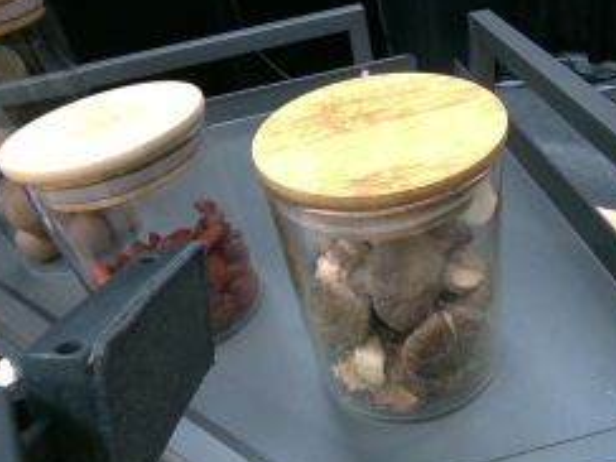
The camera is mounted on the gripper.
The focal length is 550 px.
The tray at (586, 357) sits 0.173m from the camera.
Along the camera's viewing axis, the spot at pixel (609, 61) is 1.823m out.
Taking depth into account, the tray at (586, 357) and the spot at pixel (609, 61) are 2.023m apart.
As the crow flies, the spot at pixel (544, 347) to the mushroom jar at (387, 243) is 0.089m.
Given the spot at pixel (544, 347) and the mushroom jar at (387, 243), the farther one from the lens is the spot at pixel (544, 347).
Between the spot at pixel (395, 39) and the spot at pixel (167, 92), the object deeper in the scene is the spot at pixel (395, 39).
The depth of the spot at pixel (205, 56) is 0.359m.
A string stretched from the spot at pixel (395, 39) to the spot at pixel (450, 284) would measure 1.450m.
